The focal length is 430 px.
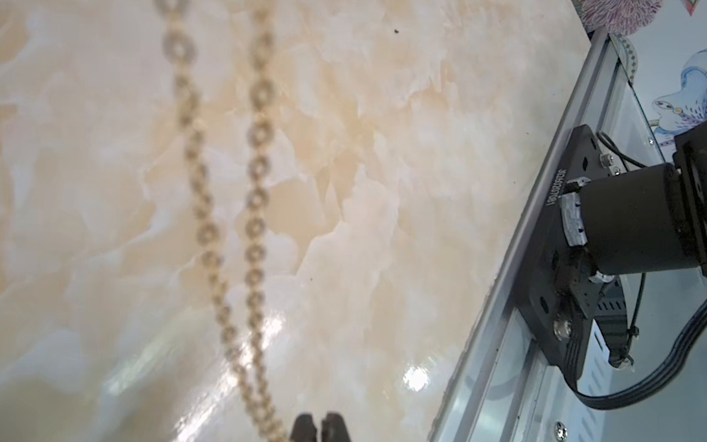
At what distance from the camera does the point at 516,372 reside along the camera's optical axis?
0.822ft

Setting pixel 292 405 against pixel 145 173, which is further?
pixel 292 405

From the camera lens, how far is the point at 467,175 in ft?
0.833

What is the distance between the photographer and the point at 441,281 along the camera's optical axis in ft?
0.718

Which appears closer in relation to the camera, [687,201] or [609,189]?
[687,201]

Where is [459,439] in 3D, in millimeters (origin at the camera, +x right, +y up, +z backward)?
(47, -92, -208)

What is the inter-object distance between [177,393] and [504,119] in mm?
258

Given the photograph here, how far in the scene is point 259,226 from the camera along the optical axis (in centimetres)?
15.3

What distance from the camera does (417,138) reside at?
227 mm

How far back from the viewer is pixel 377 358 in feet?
0.594

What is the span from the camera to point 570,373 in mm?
258

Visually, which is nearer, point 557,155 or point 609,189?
point 609,189

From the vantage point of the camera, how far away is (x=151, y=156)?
0.130 m

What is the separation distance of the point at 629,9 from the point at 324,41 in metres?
0.473

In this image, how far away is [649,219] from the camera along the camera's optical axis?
0.907 ft

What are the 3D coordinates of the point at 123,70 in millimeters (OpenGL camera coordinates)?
(-72, 44, -128)

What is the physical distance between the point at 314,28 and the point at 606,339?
0.299m

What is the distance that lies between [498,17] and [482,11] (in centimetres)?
2.5

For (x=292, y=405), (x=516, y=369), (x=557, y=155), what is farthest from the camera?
(x=557, y=155)

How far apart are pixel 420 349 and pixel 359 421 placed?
45mm

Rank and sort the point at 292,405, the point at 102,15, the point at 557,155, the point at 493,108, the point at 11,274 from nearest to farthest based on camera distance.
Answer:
1. the point at 11,274
2. the point at 102,15
3. the point at 292,405
4. the point at 493,108
5. the point at 557,155

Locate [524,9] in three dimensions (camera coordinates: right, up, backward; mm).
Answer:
(139, 165, -362)

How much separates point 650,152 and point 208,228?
0.554 m
